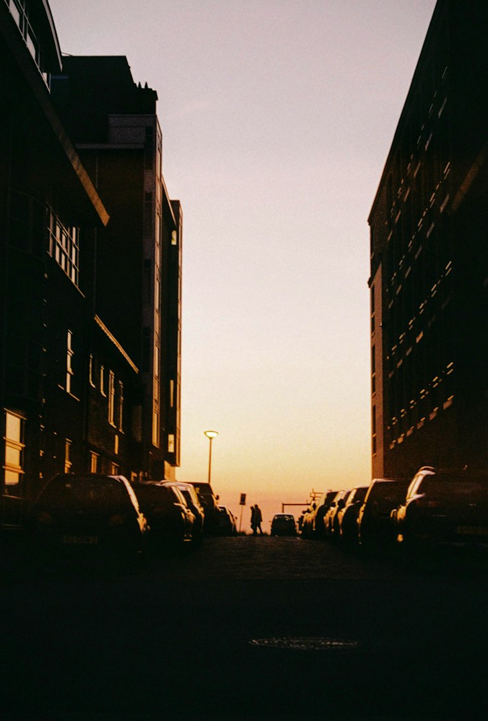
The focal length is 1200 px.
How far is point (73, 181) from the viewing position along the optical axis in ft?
120

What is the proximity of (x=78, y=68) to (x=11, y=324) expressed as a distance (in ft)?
149

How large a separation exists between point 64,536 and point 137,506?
155 cm

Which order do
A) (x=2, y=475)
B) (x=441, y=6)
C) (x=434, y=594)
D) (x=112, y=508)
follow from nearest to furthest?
(x=434, y=594), (x=112, y=508), (x=2, y=475), (x=441, y=6)

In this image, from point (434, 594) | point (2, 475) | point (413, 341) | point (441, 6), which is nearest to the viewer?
point (434, 594)

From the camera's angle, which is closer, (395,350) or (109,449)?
(109,449)

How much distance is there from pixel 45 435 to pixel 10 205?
7737 millimetres

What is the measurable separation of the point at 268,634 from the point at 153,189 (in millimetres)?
62518

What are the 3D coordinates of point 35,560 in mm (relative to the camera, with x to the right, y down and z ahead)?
(-3307, 3160, 19225)

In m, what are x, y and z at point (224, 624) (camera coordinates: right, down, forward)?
(-0.16, 2.18, 10.09)

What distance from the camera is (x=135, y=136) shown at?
231 feet

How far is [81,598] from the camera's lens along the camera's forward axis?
42.0 feet

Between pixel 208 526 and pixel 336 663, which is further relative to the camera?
pixel 208 526

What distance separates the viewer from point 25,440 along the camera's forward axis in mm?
32446

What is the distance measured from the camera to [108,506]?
62.3ft

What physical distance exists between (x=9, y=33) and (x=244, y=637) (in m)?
20.1

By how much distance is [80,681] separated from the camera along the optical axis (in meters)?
7.09

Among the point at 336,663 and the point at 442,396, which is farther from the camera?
the point at 442,396

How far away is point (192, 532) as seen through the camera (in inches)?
1033

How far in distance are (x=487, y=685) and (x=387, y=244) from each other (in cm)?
6949

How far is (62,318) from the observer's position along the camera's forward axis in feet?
122

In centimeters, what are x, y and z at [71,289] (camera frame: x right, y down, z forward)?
(-555, -229, 3866)

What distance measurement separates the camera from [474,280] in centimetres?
4599
